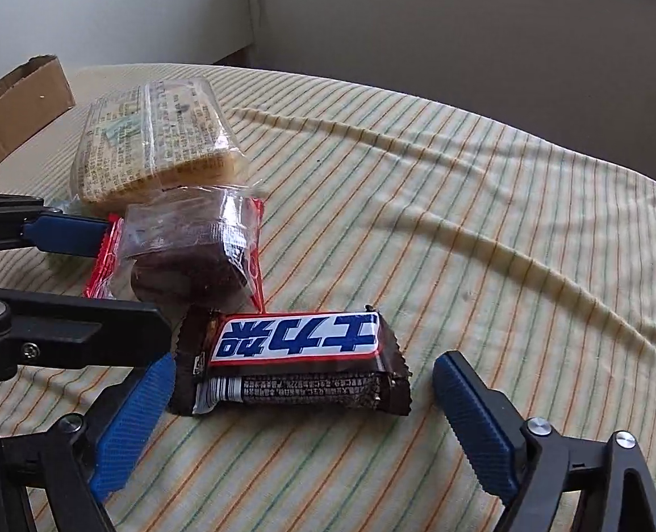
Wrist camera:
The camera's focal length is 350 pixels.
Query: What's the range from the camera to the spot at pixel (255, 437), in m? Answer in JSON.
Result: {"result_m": 0.103}
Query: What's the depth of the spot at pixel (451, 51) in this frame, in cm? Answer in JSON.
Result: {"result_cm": 50.7}
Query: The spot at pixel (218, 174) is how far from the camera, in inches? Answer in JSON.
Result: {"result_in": 5.9}
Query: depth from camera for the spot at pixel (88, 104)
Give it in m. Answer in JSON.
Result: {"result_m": 0.275}
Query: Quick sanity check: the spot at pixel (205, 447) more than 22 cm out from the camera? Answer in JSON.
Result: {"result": false}
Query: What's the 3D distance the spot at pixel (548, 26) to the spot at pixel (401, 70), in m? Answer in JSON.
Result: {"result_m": 0.303}
